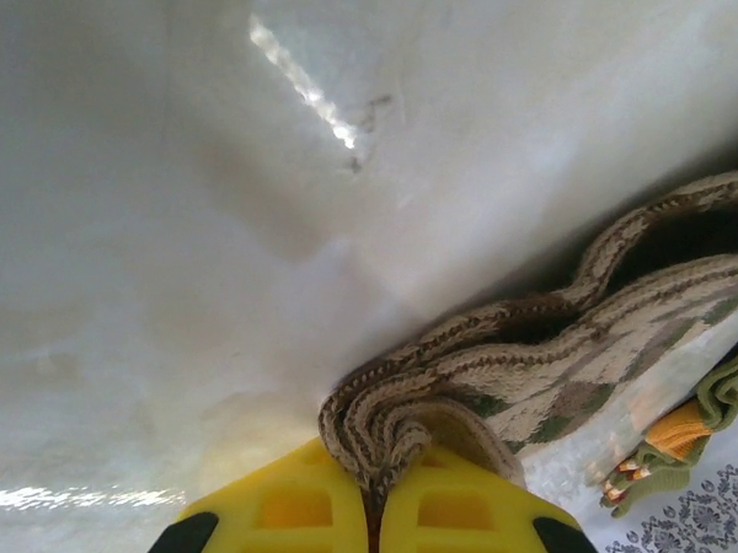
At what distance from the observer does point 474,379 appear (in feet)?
0.271

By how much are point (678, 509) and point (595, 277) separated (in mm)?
719

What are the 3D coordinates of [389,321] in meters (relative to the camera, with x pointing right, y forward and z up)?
(0.003, 0.073, -0.007)

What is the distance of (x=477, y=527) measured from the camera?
69 millimetres

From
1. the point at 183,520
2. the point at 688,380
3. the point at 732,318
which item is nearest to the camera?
the point at 183,520

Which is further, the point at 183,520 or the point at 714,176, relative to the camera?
the point at 714,176

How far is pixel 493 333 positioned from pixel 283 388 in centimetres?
3.7

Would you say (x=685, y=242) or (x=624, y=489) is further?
(x=624, y=489)

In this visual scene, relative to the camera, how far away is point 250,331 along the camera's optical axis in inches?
2.36

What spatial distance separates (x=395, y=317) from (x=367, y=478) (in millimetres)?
25

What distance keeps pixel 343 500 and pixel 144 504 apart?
0.035 metres

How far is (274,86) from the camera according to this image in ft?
0.134

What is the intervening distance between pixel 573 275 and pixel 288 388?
0.054 meters

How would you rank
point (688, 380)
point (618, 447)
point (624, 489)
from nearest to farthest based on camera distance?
point (688, 380) < point (618, 447) < point (624, 489)

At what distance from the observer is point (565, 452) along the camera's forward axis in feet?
0.727

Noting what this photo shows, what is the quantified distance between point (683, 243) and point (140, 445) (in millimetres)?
100

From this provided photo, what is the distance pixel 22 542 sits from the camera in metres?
0.068

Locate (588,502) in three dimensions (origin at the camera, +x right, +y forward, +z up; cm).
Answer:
(19.2, 41.4, -19.7)

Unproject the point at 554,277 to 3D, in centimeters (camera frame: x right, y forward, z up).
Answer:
(3.4, 8.9, 0.0)

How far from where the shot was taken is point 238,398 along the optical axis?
6.9 centimetres

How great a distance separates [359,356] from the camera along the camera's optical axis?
76 mm

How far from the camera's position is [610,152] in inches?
2.76

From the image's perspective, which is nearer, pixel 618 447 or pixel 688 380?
pixel 688 380
